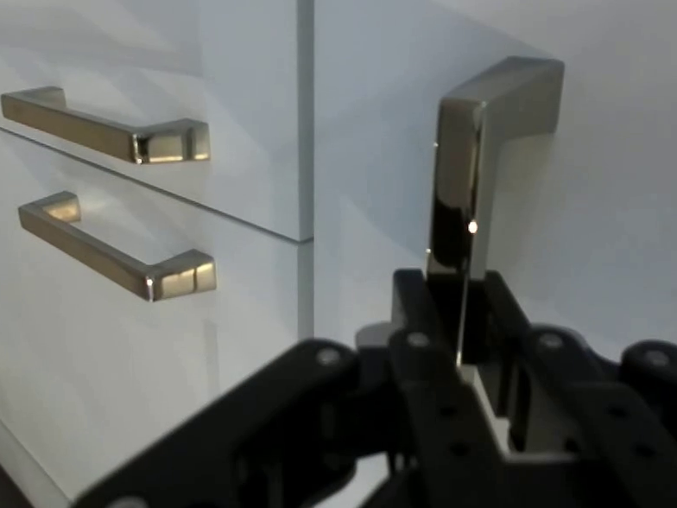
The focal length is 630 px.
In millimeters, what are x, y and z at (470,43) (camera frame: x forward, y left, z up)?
(165, -34, 55)

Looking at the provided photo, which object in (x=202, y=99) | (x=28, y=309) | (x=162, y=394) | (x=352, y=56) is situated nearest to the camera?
(x=352, y=56)

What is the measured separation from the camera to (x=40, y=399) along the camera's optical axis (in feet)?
1.768

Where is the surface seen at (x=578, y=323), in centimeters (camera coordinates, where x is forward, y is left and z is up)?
(16.6, -6.2, -1.8)

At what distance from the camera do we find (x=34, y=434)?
578mm

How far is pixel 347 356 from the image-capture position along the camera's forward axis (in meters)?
0.121

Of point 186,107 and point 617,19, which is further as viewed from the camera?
point 186,107

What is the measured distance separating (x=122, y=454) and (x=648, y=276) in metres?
0.381

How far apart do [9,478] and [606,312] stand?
2.430 ft

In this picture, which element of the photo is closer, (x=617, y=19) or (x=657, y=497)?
(x=657, y=497)

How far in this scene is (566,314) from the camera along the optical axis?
16.8 cm

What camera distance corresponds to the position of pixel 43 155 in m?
0.381

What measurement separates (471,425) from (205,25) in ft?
0.639

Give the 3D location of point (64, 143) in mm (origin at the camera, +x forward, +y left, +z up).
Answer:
(353, 154, 62)

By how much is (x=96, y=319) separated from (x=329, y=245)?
23.6 centimetres

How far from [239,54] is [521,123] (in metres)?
0.121

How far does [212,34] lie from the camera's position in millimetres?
236

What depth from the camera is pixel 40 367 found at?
0.514 m

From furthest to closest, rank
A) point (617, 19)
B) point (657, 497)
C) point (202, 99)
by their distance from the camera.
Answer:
point (202, 99)
point (617, 19)
point (657, 497)

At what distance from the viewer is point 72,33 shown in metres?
0.314

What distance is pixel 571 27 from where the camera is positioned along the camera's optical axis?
0.481 ft

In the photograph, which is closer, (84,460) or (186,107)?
(186,107)

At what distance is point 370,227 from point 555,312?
65 millimetres
